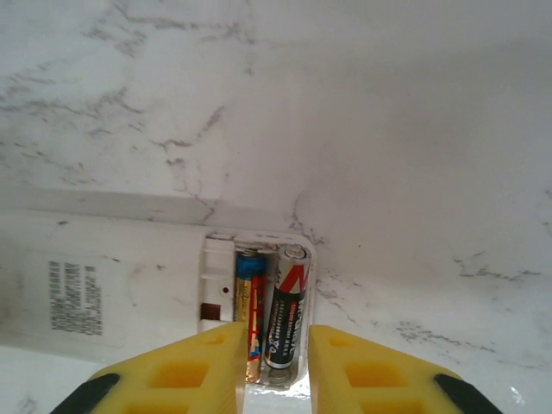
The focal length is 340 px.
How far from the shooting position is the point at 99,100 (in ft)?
0.424

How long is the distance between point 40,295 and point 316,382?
0.106 meters

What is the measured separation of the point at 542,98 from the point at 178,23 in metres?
0.120

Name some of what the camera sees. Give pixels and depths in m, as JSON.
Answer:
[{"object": "white remote control", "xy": [113, 293], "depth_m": 0.115}, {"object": "batteries", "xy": [272, 315], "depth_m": 0.109}]

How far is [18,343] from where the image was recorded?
5.14 inches

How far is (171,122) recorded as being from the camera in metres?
0.124

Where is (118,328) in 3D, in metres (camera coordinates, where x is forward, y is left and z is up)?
(0.116, 0.054, -0.041)

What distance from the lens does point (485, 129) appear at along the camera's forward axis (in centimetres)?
10.3

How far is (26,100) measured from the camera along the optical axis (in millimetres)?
136

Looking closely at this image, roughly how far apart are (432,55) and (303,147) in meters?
0.049

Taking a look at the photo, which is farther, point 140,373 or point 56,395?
point 56,395

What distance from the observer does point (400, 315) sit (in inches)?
4.49

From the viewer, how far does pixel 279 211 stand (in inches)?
4.69

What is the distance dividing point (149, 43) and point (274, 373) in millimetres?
124

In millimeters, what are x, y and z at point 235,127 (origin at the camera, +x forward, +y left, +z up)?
(119, 14, 29)

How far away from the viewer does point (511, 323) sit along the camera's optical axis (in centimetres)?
10.7

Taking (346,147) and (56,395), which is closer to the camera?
(346,147)

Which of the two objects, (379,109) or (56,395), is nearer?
(379,109)
